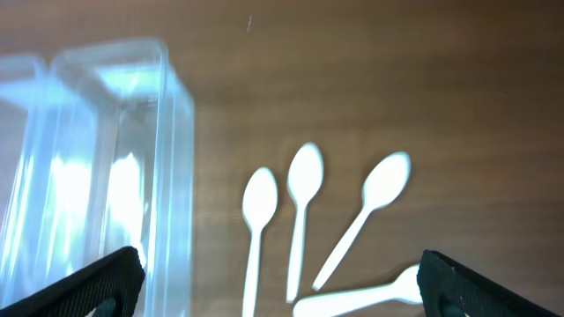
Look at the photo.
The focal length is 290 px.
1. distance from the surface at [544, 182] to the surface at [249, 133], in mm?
Approximately 336 millimeters.
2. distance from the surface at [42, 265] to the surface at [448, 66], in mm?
Approximately 559 millimeters.
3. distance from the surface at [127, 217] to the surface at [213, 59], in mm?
Approximately 238 millimeters.
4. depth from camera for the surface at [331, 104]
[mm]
Somewhere near 362 millimeters.
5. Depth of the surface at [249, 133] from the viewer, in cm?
Roughly 36.3 centimeters from the viewpoint.
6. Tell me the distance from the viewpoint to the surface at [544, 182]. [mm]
Estimated at 309 millimeters.
